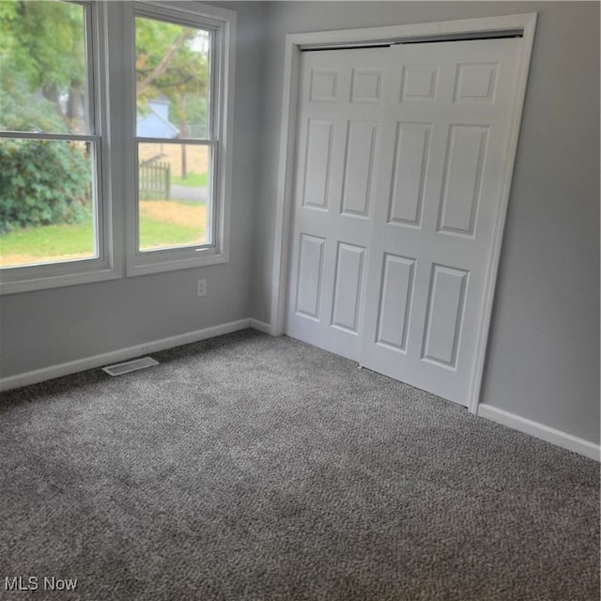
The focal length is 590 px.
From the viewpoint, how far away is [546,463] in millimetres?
2729

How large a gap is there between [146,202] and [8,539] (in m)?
2.10

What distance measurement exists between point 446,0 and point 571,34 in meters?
0.69

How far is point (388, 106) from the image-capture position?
3.31 meters

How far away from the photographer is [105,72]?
125 inches

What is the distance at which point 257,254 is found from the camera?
165 inches

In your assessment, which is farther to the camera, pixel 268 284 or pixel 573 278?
pixel 268 284

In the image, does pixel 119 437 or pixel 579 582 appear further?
pixel 119 437

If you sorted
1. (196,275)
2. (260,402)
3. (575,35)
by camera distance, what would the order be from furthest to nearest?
(196,275)
(260,402)
(575,35)

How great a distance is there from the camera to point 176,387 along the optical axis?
3305mm

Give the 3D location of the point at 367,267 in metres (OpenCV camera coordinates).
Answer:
(0.41, -0.20, 3.59)

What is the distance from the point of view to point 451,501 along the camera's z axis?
241cm

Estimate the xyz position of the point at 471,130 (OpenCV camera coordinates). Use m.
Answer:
(0.88, -0.87, 3.02)

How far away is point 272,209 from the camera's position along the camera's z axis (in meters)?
4.04

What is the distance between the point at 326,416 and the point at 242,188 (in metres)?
1.76

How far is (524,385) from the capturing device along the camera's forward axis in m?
2.98

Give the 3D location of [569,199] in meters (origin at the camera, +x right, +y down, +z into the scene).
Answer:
(1.23, -0.46, 2.69)

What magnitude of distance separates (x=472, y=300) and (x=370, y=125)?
3.92ft

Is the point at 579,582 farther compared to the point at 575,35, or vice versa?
the point at 575,35

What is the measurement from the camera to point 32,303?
124 inches

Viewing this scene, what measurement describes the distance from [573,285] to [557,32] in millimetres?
1138

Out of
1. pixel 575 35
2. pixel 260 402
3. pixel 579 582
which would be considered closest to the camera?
pixel 579 582

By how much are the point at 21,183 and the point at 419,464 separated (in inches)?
95.6
